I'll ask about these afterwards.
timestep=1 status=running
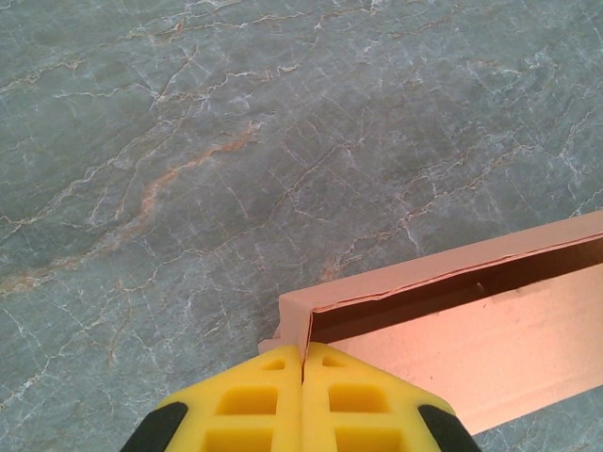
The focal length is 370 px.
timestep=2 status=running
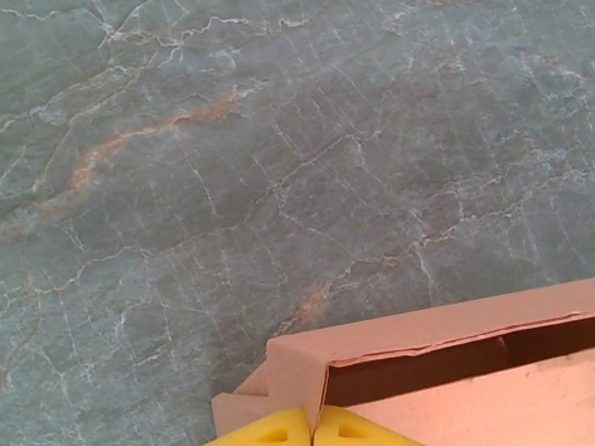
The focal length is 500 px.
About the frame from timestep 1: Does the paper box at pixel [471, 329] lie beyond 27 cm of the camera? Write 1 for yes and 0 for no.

0

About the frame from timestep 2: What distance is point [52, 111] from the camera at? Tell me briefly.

21.1 cm or so.

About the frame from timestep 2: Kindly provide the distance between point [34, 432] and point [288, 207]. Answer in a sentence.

It's about 13.7 cm.

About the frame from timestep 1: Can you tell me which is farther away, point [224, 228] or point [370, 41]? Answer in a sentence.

I'd go with point [370, 41].

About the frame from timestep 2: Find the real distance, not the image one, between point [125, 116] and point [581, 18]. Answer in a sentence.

I'd say 28.8 cm.

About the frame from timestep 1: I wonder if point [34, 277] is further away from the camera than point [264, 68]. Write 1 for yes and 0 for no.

0

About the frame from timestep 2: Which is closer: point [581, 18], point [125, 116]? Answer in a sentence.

It looks like point [125, 116] is nearer.

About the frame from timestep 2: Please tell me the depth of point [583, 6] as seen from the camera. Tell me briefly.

About 32.1 cm from the camera.

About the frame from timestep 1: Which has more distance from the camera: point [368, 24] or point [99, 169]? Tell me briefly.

Point [368, 24].

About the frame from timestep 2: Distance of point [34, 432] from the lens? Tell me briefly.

Looks like 18.1 cm.

